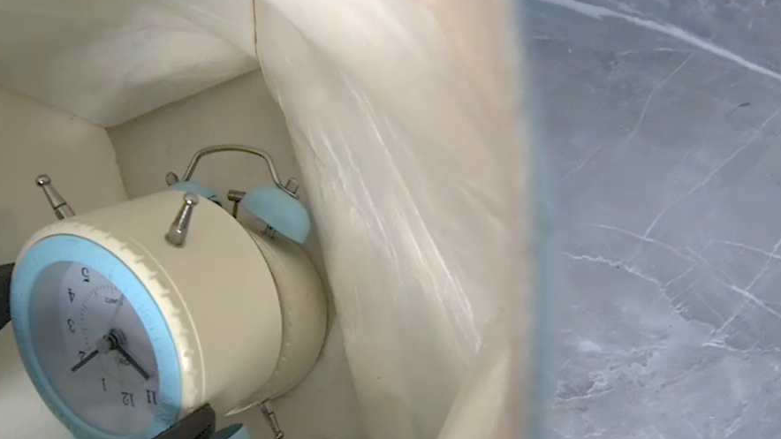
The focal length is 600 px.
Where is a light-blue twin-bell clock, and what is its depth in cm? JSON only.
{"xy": [167, 301], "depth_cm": 20.2}
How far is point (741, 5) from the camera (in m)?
0.298
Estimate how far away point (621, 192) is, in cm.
30.1
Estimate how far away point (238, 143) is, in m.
0.320
